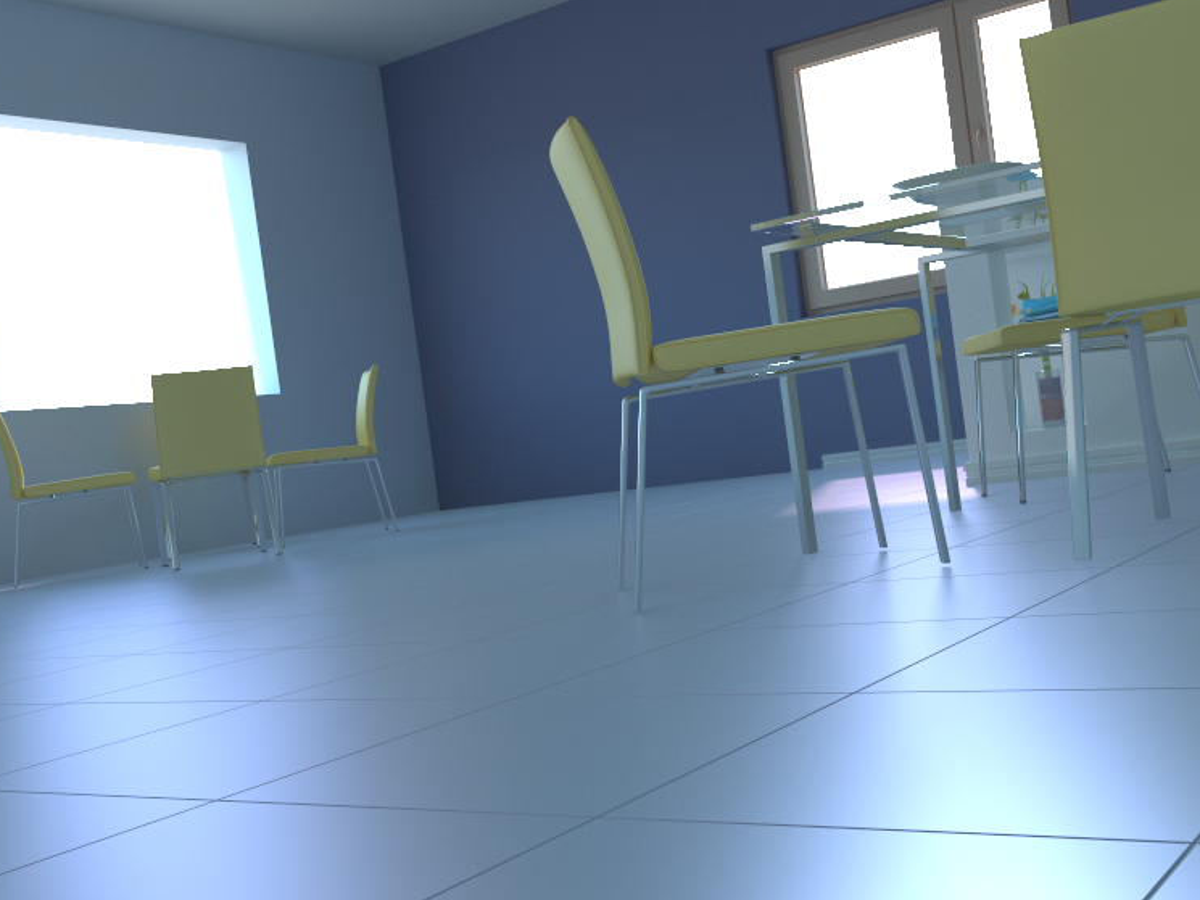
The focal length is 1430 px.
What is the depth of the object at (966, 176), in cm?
243.3
